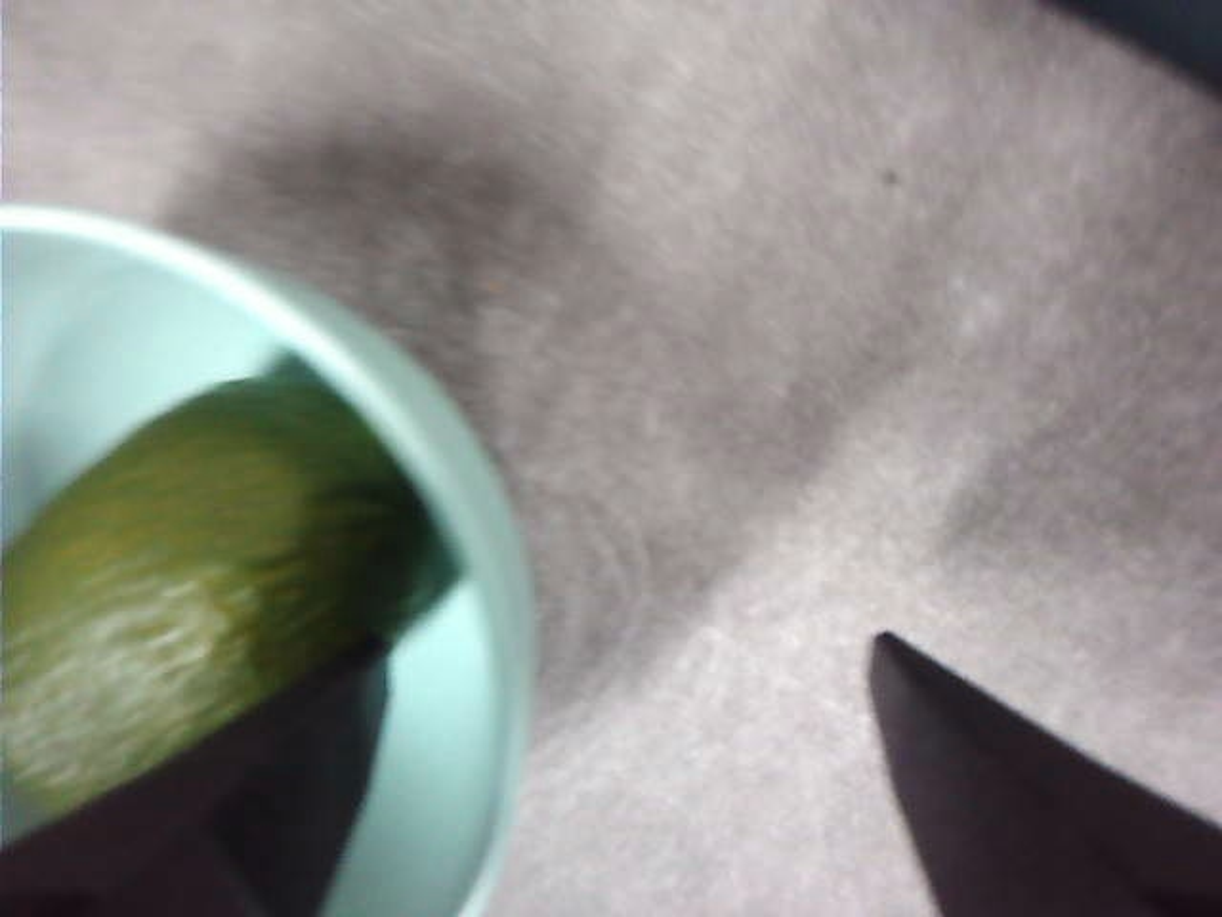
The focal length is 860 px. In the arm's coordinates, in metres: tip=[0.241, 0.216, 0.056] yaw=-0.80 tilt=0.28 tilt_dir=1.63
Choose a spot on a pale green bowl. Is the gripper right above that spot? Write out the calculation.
Pale green bowl: pixel (125, 316)
Going straight down, the gripper lands at: (668, 590)
Gap right in the picture ~ -0.076 m
Gap up in the picture ~ 0.048 m
Picture right, in the arm's axes = (cos(yaw), sin(yaw)) = (cos(-0.80), sin(-0.80)) = (0.697, -0.717)
Picture up, in the arm's axes = (-sin(yaw), cos(yaw)) = (0.717, 0.697)
Move = gap right * picture right + gap up * picture up = -0.076 * (0.697, -0.717) + 0.048 * (0.717, 0.697) = (-0.019, 0.088) m
New position = tip + move = (0.241, 0.216) + (-0.019, 0.088) = (0.222, 0.304) m
Distance to move = sqrt((-0.019)**2 + 0.088**2) = 0.090 m
Lined up (within 0.02 m)? 0.090 >= 0.02, so no
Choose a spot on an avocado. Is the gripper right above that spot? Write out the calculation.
Avocado: pixel (249, 535)
Going straight down, the gripper lands at: (668, 590)
Gap right in the picture ~ -0.042 m
Gap up in the picture ~ 0.023 m
Picture right, in the arm's axes = (cos(yaw), sin(yaw)) = (cos(-0.80), sin(-0.80)) = (0.697, -0.717)
Picture up, in the arm's axes = (-sin(yaw), cos(yaw)) = (0.717, 0.697)
Move = gap right * picture right + gap up * picture up = -0.042 * (0.697, -0.717) + 0.023 * (0.717, 0.697) = (-0.013, 0.046) m
New position = tip + move = (0.241, 0.216) + (-0.013, 0.046) = (0.228, 0.262) m
Distance to move = sqrt((-0.013)**2 + 0.046**2) = 0.048 m
Lined up (within 0.02 m)? 0.048 >= 0.02, so no
